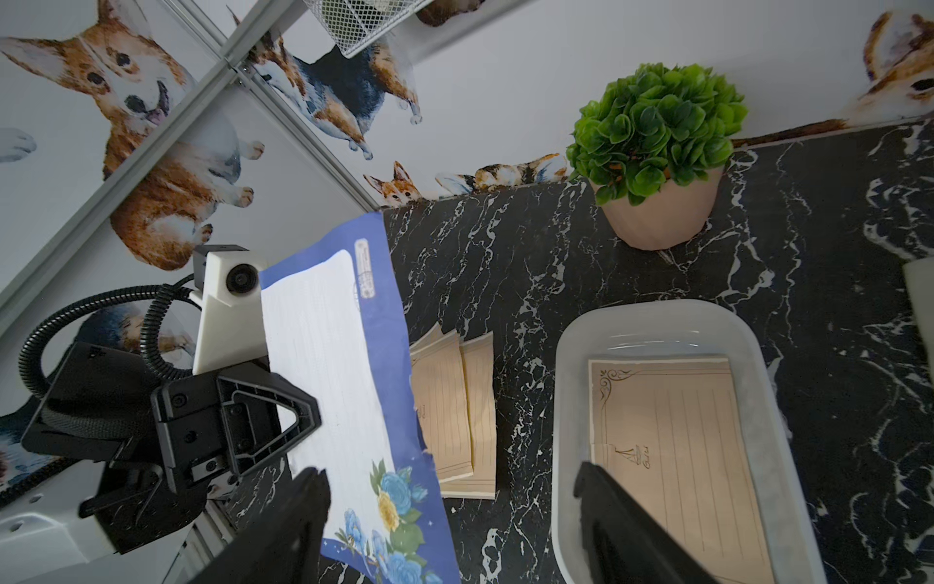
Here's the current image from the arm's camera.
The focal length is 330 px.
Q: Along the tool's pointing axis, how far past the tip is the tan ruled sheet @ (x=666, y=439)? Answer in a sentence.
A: I'd say 16.1 centimetres.
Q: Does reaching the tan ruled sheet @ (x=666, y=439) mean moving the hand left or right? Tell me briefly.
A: Hmm, right.
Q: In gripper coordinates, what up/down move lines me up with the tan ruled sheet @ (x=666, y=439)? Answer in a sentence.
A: Move the gripper 16.5 centimetres down.
